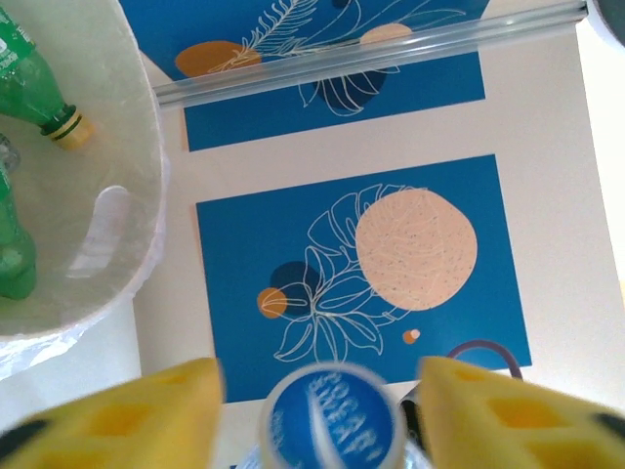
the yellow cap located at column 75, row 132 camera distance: 28.8 cm.
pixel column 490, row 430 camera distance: 6.2 cm.
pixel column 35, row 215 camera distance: 29.9 cm.
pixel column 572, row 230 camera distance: 73.4 cm.
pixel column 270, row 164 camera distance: 79.5 cm.
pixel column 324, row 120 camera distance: 78.7 cm.
